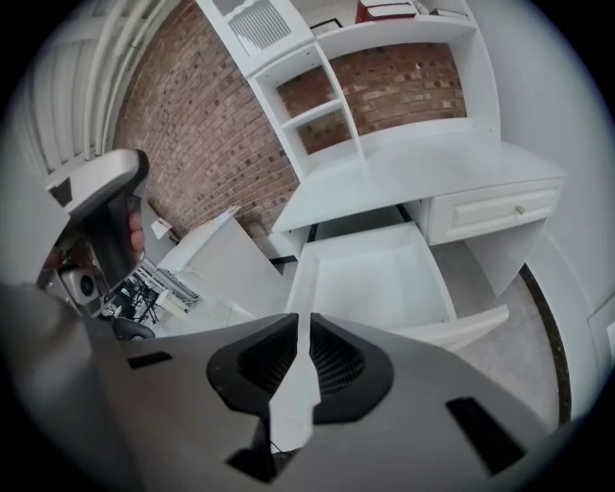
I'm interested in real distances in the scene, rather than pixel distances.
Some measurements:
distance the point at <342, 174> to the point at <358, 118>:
468 mm.
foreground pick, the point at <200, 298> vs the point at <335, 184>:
The point at <335, 184>.
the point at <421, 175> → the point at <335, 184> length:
251 mm.
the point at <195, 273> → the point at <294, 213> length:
705 mm.
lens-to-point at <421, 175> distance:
295 mm.
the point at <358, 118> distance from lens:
615 mm.
